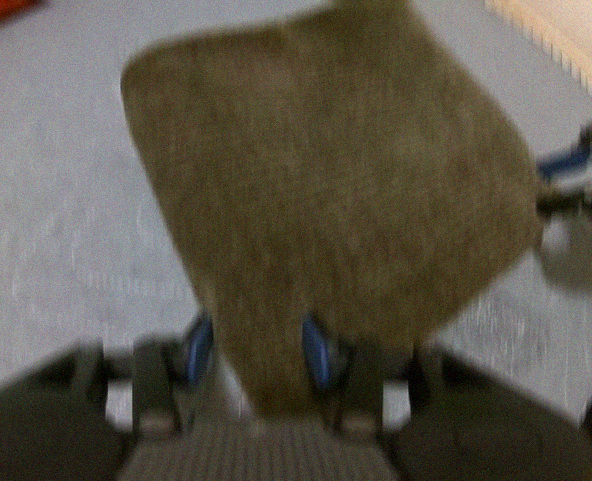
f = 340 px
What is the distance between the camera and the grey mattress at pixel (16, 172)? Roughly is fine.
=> 204 mm
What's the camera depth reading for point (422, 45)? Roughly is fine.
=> 233 mm
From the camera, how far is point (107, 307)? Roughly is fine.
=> 167 mm
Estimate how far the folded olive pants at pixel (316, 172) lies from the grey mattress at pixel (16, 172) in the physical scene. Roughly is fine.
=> 236 mm
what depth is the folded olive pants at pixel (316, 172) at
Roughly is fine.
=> 157 mm
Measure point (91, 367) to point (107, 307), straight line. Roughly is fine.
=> 109 mm
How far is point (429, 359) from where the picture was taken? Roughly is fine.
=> 84 mm
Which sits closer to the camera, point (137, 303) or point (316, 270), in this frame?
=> point (316, 270)
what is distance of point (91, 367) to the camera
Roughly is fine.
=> 72 mm
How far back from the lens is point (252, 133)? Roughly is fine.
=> 156 mm
